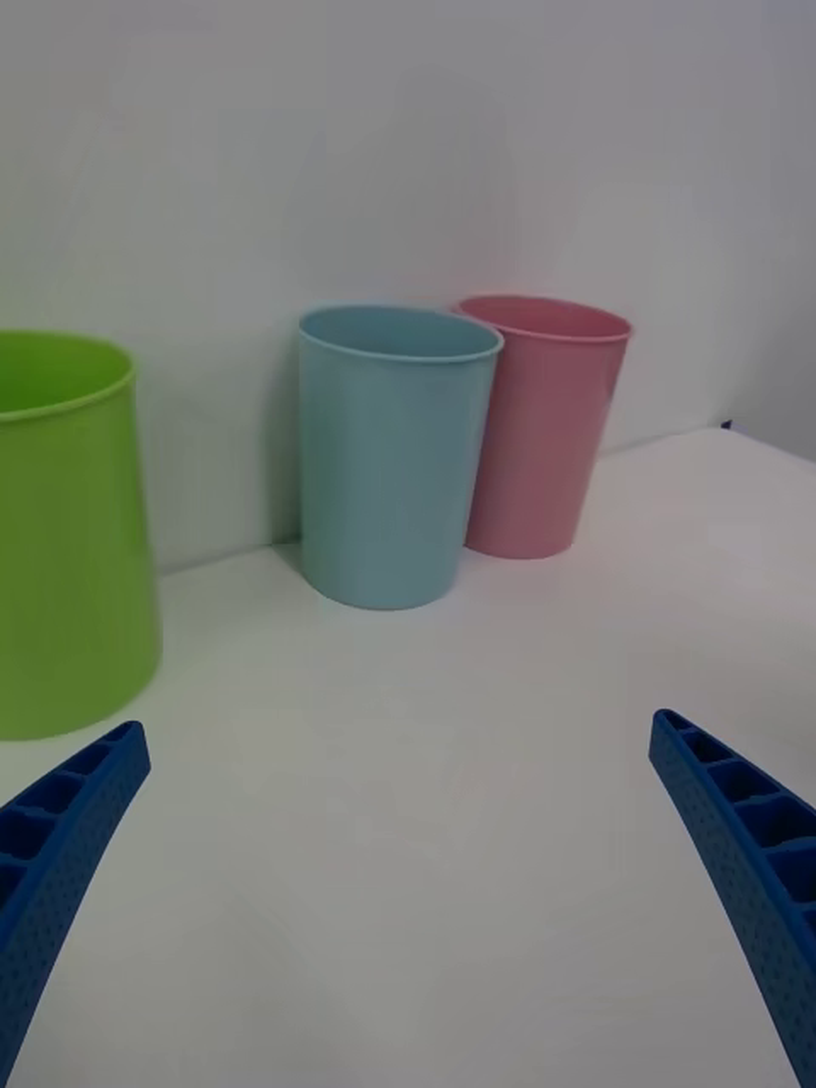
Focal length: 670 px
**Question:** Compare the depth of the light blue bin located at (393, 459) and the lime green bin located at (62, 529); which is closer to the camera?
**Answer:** the lime green bin

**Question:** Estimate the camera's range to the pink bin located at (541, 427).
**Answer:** ~60.1 centimeters

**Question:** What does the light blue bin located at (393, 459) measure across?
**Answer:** ~14.8 centimeters

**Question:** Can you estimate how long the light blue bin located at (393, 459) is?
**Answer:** ~26.9 centimeters

